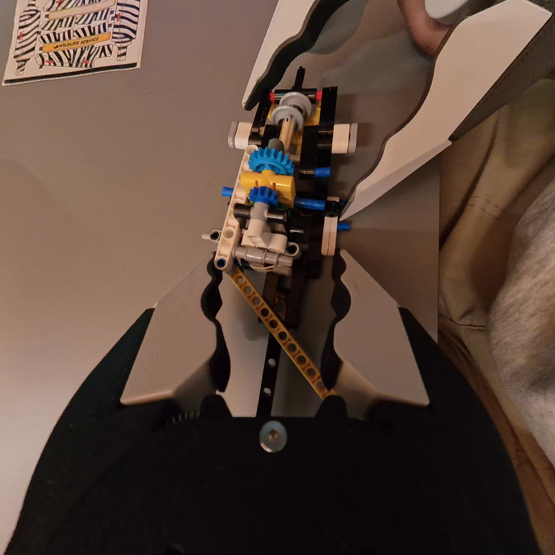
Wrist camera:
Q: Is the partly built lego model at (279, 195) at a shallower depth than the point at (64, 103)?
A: yes
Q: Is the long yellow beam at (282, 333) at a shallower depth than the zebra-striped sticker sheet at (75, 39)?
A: yes
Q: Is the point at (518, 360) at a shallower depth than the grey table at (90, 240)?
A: yes
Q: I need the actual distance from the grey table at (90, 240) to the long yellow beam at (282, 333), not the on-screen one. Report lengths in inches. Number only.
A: 6.7
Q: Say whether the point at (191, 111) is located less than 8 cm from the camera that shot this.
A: no
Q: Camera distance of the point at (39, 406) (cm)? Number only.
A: 17.1
